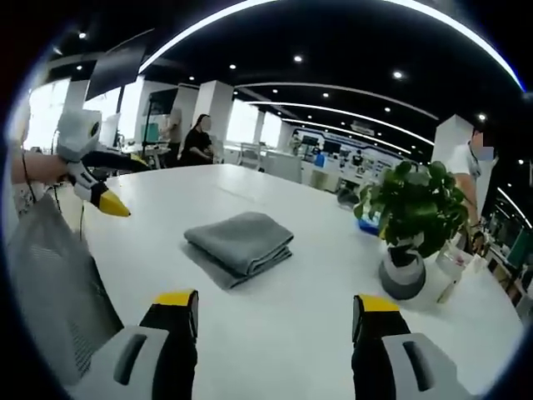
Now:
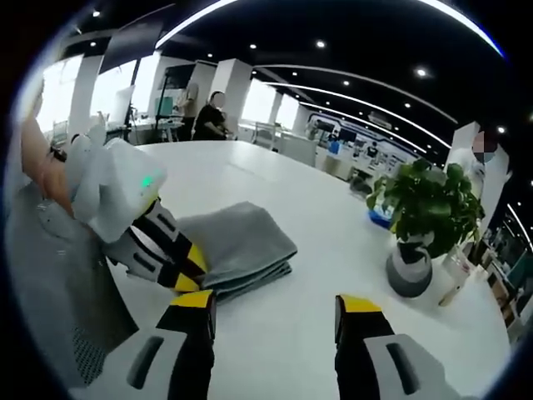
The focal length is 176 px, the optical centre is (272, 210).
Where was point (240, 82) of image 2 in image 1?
[222, 103]
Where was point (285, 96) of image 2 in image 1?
[267, 114]
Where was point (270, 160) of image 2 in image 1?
[257, 180]
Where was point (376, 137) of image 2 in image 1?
[360, 146]
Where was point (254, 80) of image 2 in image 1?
[236, 100]
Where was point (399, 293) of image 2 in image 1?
[394, 297]
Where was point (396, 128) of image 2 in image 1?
[379, 134]
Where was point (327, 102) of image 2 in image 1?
[309, 116]
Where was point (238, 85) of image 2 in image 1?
[221, 106]
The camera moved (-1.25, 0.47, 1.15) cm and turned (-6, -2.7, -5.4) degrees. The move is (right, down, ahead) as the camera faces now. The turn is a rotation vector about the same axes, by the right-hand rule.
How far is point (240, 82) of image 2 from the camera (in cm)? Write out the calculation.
Same point in image 1: (222, 103)
Lens distortion: too large to triangulate
Estimated depth ≈ 352.9 cm
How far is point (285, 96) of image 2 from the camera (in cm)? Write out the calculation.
Same point in image 1: (267, 114)
Lens distortion: too large to triangulate
Estimated depth ≈ 525.1 cm
